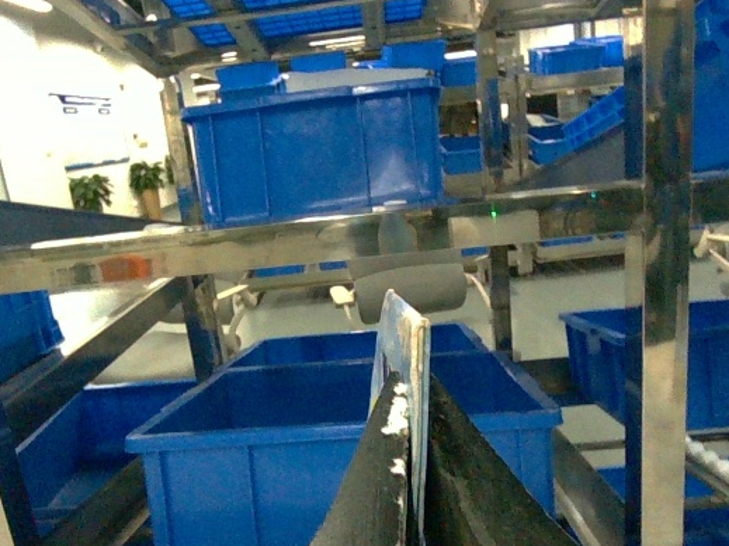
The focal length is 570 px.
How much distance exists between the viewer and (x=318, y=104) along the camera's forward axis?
2.447ft

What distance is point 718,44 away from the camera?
521mm

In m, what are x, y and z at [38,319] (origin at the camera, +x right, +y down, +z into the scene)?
(-0.488, 0.069, 0.844)

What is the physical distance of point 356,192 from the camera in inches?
30.06

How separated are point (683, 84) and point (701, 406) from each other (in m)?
0.67

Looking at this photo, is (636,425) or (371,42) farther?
(371,42)

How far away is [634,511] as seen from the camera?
0.54 meters

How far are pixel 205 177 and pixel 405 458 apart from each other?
738 millimetres

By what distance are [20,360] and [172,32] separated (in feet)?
2.11

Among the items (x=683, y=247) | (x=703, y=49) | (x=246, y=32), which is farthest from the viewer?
(x=246, y=32)

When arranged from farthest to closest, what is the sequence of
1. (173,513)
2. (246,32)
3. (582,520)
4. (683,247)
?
1. (246,32)
2. (582,520)
3. (173,513)
4. (683,247)

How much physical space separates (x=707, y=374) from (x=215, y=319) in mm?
953

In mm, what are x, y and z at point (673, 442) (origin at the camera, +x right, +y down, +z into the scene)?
(275, 152, 507)

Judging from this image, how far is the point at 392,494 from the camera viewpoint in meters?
0.07

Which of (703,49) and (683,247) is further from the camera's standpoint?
(703,49)

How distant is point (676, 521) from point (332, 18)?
0.92 m

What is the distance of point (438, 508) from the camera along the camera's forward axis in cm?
8.3

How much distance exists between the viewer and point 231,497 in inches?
24.68

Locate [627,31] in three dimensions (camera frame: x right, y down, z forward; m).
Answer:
(0.213, -0.196, 0.457)

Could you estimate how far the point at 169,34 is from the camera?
3.464ft

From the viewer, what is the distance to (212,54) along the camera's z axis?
3.832 feet

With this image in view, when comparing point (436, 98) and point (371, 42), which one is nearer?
point (436, 98)

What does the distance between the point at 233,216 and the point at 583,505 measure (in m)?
0.60
